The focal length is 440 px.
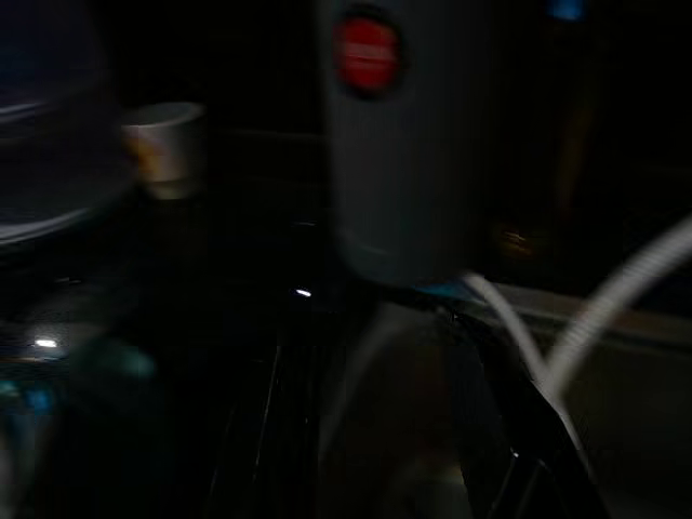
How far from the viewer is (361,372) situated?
294 mm

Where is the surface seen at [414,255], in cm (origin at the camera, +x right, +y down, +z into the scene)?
(4.8, 0.8, 30.1)

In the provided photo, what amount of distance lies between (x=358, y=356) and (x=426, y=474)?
0.161m

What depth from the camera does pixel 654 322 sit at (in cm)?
29.7

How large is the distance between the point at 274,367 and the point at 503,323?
0.285 meters

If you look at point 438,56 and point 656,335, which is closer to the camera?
point 438,56

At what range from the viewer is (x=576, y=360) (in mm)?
225

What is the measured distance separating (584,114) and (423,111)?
0.384 feet

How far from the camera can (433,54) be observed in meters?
0.222

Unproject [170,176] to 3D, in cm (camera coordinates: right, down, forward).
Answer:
(-17.5, -6.8, 43.4)

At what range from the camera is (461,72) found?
0.230 m

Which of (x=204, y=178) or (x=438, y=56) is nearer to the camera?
(x=438, y=56)

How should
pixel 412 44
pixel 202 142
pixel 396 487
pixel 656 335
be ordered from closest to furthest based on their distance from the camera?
pixel 412 44 → pixel 656 335 → pixel 396 487 → pixel 202 142

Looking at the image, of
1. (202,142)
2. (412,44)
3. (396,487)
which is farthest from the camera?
(202,142)

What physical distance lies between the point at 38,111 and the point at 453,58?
34.1 cm

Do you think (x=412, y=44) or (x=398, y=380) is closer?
(x=412, y=44)

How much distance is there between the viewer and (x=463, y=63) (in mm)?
227

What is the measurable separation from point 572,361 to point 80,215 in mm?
419

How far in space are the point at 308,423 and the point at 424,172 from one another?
212 mm

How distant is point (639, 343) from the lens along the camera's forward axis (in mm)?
300

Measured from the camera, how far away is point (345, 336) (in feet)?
0.971

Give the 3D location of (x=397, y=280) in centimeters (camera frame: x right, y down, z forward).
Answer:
(3.8, 2.6, 31.4)

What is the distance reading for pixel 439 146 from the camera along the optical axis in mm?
254
